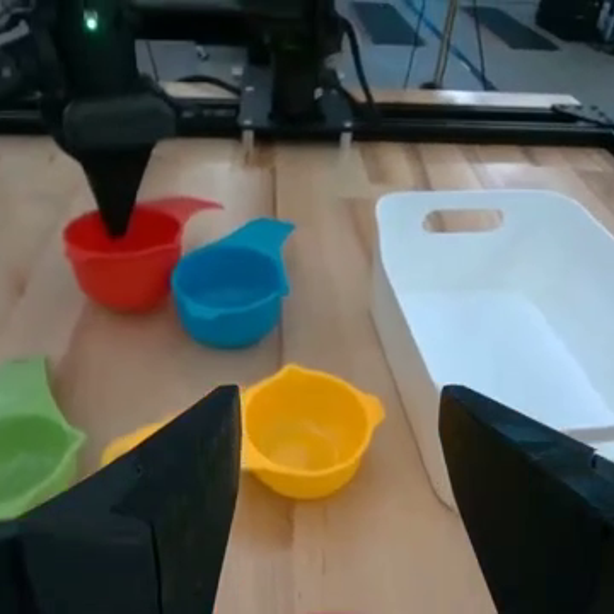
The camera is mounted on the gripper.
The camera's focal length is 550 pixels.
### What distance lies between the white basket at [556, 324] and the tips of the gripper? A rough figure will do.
Roughly 33 cm

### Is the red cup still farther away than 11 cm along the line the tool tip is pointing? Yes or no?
Yes

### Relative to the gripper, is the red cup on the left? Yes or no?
Yes

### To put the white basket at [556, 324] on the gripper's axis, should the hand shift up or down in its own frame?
Down

